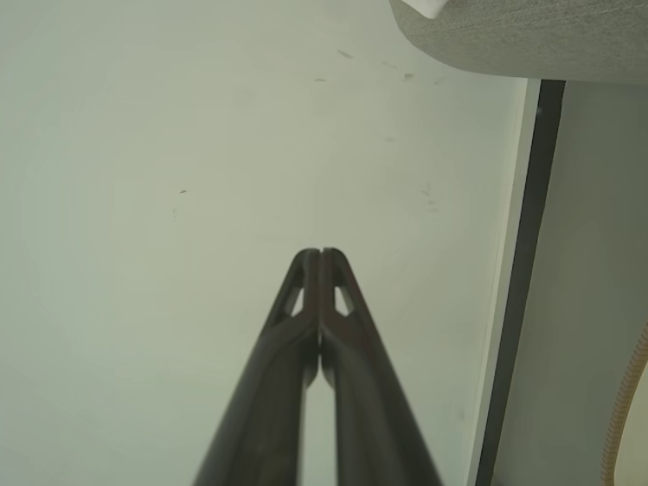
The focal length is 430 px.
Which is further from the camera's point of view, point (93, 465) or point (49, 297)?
point (93, 465)

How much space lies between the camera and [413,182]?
2.151 feet

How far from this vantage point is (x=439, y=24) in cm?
33.3

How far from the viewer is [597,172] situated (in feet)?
1.931

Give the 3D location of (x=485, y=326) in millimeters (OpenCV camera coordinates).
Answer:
(307, 157, 785)

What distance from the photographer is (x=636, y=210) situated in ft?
1.728

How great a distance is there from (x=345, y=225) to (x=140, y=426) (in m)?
0.560

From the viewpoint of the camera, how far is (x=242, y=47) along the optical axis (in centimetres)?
55.9

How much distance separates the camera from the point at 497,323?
0.775 metres

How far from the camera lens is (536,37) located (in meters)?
0.242

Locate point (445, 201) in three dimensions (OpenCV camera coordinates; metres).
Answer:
(0.195, -0.067, 0.672)

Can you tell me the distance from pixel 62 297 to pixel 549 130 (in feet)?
2.655

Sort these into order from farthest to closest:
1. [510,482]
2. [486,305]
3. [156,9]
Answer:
[510,482], [486,305], [156,9]

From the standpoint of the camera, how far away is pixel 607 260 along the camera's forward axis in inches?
22.89

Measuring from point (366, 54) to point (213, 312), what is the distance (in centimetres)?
47.3

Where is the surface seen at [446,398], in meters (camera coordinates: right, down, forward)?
(0.253, 0.319, 0.852)

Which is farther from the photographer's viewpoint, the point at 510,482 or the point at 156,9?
the point at 510,482

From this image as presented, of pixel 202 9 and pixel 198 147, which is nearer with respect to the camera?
pixel 202 9

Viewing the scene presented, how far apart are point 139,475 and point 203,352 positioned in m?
0.349

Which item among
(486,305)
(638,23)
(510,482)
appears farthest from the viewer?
(510,482)

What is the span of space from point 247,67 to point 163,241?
0.291m

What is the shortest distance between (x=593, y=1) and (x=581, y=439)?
2.303ft

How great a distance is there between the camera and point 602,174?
579 mm
